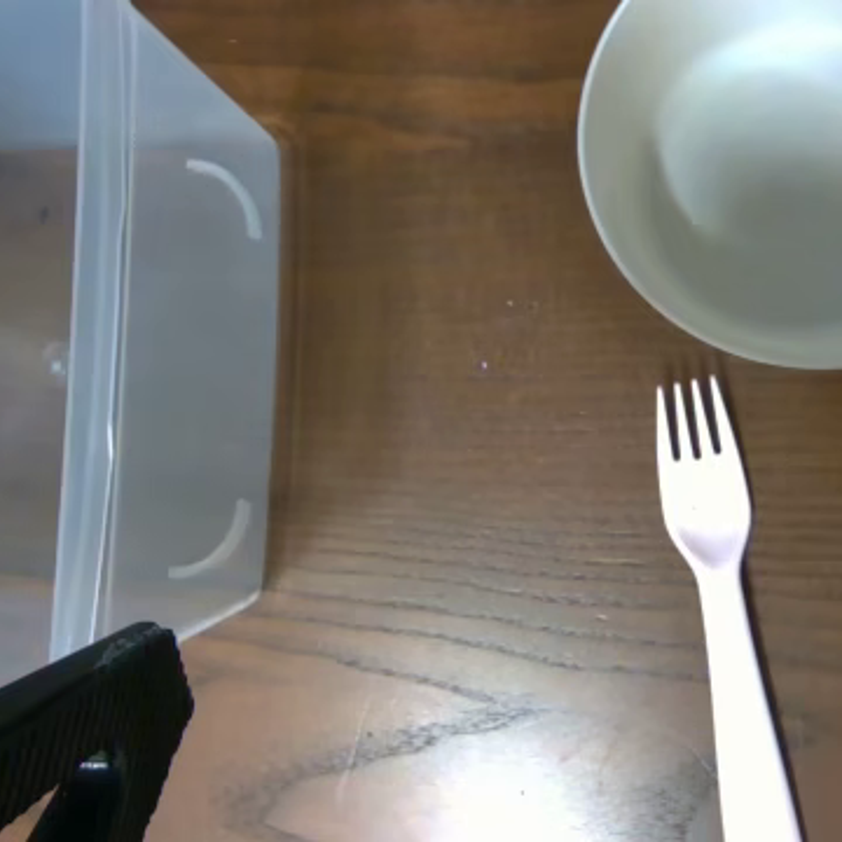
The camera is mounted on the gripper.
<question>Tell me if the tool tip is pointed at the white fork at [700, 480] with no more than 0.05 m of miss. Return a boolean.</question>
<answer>False</answer>
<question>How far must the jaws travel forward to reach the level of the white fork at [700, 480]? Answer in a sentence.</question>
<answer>The axial distance from the jaws to the white fork at [700, 480] is 12.9 cm.</answer>
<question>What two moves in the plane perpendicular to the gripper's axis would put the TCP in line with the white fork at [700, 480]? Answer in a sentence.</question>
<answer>The in-plane displacement from the gripper axis to the white fork at [700, 480] amounts to 4.9 cm right and 4.1 cm down.</answer>
